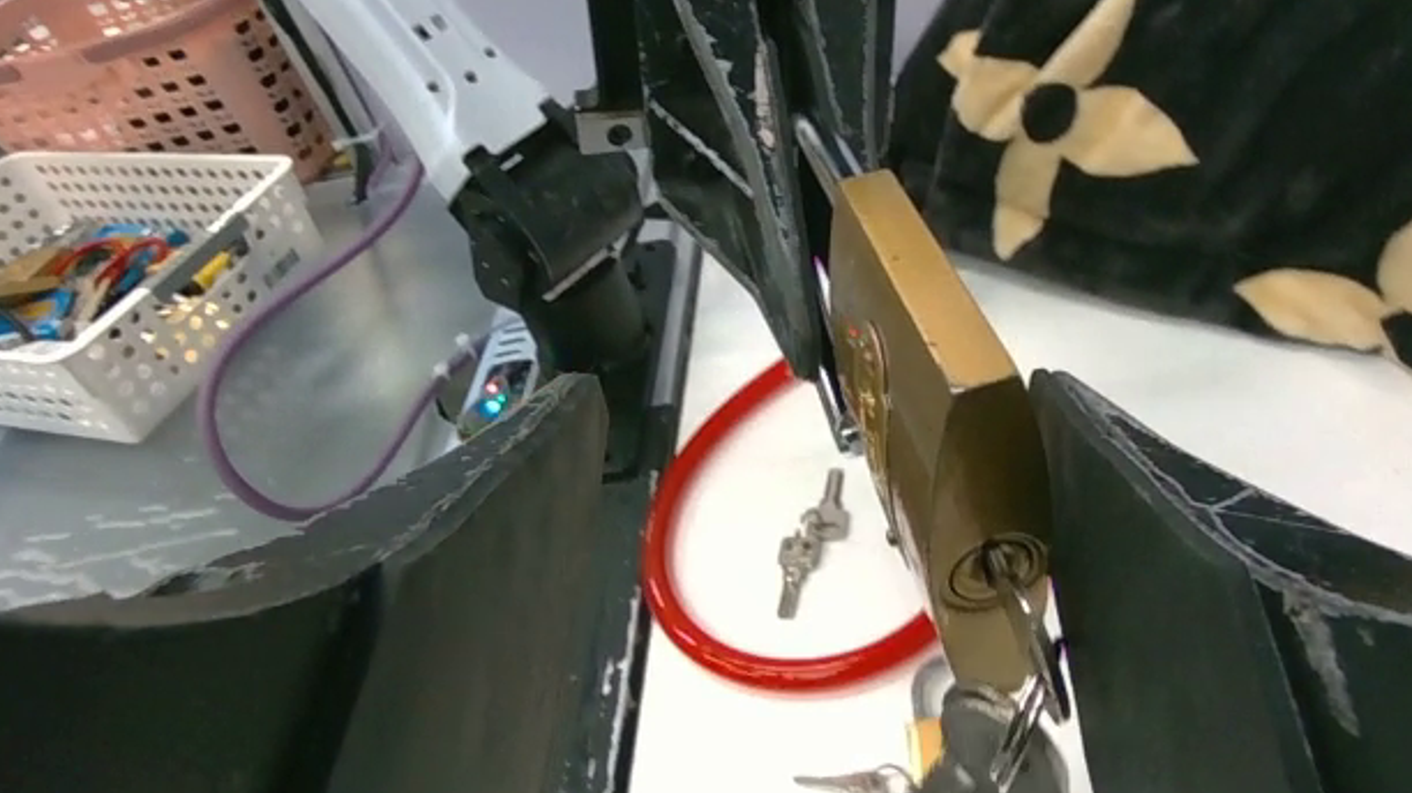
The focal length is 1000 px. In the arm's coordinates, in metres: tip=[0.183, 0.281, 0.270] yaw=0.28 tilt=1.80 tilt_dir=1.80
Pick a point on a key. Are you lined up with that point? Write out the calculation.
Key: at (799, 552)
Where the gripper would land if lowered straight down: below the image
Error right in the image ~ -0.059 m
Error up in the image ~ 0.172 m
Image right, in the arm's axes = (cos(yaw), sin(yaw)) = (cos(0.28), sin(0.28)) = (0.961, 0.276)
Image up, in the arm's axes = (-sin(yaw), cos(yaw)) = (-0.276, 0.961)
Move = error right * image right + error up * image up = -0.059 * (0.961, 0.276) + 0.172 * (-0.276, 0.961) = (-0.104, 0.149) m
New position = tip + move = (0.183, 0.281) + (-0.104, 0.149) = (0.079, 0.430) m
Length of the move = sqrt((-0.104)**2 + 0.149**2) = 0.182 m
Lined up (within 0.02 m)? 0.182 >= 0.02, so no
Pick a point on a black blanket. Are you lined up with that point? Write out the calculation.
Black blanket: at (1357, 77)
Where the gripper would land if lowered straight down: below the image
Error right in the image ~ 0.203 m
Error up in the image ~ 0.265 m
Image right, in the arm's axes = (cos(yaw), sin(yaw)) = (cos(0.28), sin(0.28)) = (0.961, 0.276)
Image up, in the arm's axes = (-sin(yaw), cos(yaw)) = (-0.276, 0.961)
Move = error right * image right + error up * image up = 0.203 * (0.961, 0.276) + 0.265 * (-0.276, 0.961) = (0.122, 0.311) m
New position = tip + move = (0.183, 0.281) + (0.122, 0.311) = (0.305, 0.592) m
Length of the move = sqrt(0.122**2 + 0.311**2) = 0.334 m
Lined up (within 0.02 m)? 0.334 >= 0.02, so no
